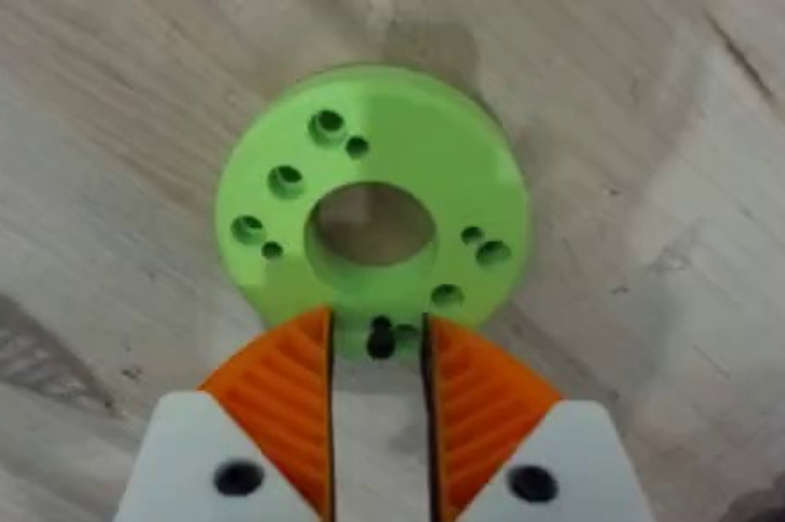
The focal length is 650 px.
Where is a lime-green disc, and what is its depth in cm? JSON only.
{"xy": [370, 123], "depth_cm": 16.2}
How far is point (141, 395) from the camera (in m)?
0.247
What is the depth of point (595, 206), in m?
0.190
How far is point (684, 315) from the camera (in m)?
0.209
